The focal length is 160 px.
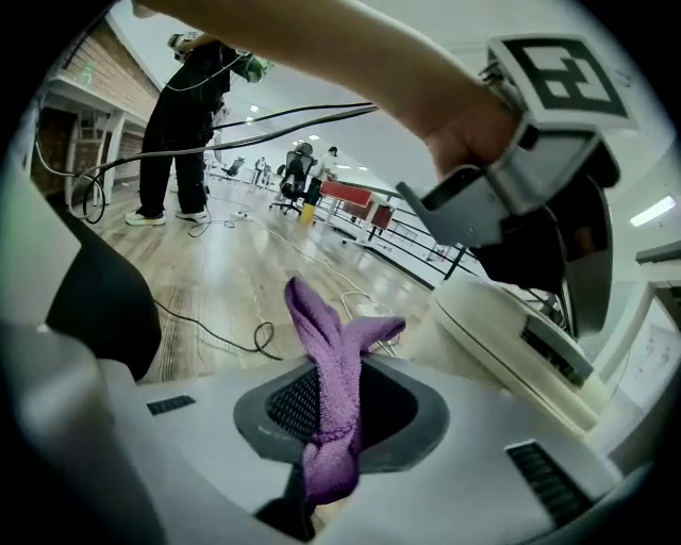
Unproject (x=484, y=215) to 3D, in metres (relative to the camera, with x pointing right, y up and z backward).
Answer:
(0.084, 0.035, -0.075)

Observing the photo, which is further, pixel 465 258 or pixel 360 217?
pixel 360 217

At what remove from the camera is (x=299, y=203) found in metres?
2.768

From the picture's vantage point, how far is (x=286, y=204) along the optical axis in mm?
2604

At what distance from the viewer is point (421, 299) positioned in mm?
1344

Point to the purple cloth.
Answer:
[324, 329]

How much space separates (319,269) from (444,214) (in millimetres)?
986

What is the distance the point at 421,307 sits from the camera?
117.3 cm

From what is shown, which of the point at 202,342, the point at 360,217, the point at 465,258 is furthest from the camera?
the point at 360,217

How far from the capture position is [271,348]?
411 mm

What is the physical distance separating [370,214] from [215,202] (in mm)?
2014

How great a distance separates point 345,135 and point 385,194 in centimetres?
290.0

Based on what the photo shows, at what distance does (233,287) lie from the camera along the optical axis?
1.821ft

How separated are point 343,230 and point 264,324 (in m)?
2.684

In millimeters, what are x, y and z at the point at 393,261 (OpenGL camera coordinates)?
(698, 190, -2201)

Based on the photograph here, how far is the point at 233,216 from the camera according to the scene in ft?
4.370

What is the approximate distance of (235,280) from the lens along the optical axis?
0.598 metres

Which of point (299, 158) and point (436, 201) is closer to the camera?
point (436, 201)
